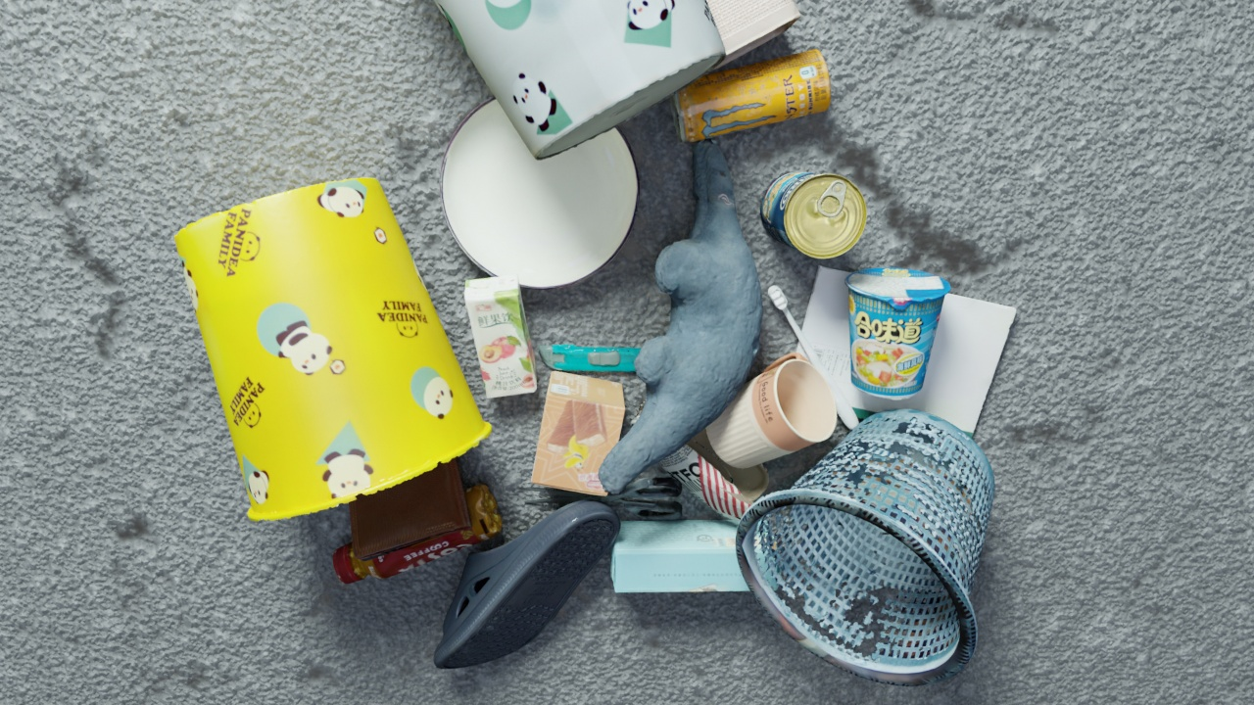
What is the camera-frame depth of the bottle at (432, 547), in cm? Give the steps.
Edges: (339, 577), (498, 504)
Real size across the view ≈ 18.4 cm
Size in the image = √((498 − 339)² + (577 − 504)²) = 175 px
Focal length ≈ 900 px
Distance = focal length × real size / size in the image = 900 × 18.4 / 175 = 94.6 cm
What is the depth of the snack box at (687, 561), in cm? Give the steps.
Edges: (611, 561), (737, 558)
Real size across the view ≈ 13.3 cm
Size in the image = √((737 − 611)² + (561 − 558)²) = 126 px
Distance = focal length × real size / size in the image = 900 × 13.3 / 126 = 95.0 cm
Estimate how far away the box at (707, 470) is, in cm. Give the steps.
Edges: (682, 446), (753, 500)
Real size across the view ≈ 9.3 cm
Size in the image = √((753 − 682)² + (500 − 446)²) = 89 px
Distance = focal length × real size / size in the image = 900 × 9.3 / 89 = 94.0 cm
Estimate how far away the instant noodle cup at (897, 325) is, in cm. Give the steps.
Edges: (897, 267), (897, 399)
Real size across the view ≈ 12.9 cm
Size in the image = 399 − 267 = 132 px
Distance = focal length × real size / size in the image = 900 × 12.9 / 132 = 88.0 cm
